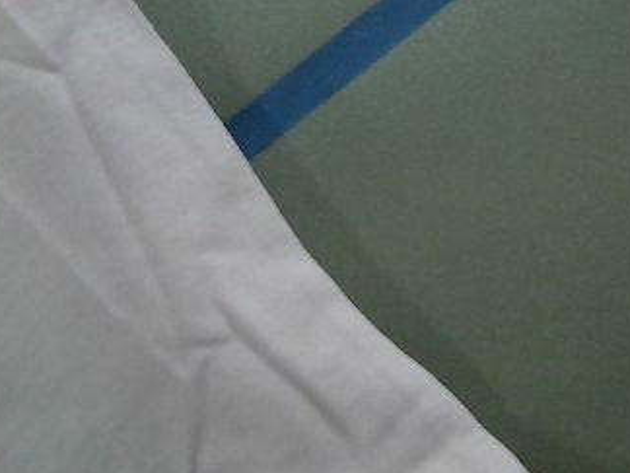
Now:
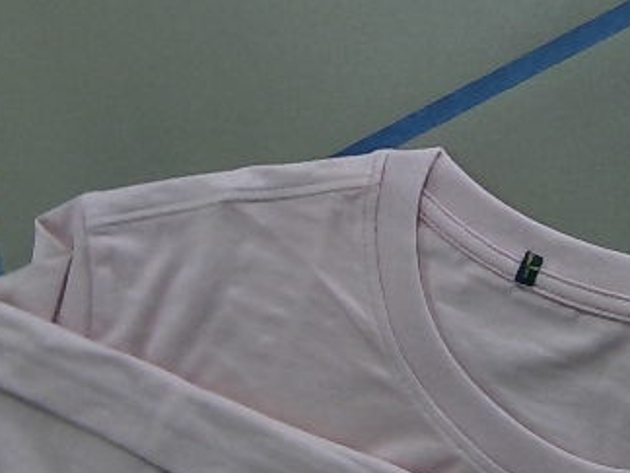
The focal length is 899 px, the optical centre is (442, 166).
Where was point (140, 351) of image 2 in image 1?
out of view
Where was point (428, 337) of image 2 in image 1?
out of view
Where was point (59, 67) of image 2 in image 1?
out of view
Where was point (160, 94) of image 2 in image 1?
out of view
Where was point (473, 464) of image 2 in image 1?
out of view
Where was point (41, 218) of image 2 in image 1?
out of view
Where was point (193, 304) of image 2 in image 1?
out of view
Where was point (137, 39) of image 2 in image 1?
out of view
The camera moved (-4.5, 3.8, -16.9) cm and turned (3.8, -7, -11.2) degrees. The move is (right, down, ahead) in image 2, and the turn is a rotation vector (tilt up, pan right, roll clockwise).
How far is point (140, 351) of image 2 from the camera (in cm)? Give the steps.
In image 1: out of view, so can't triangulate
Estimated depth ~ 35.4 cm
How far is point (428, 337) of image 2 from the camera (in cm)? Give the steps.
In image 1: out of view, so can't triangulate
Estimated depth ~ 33.5 cm
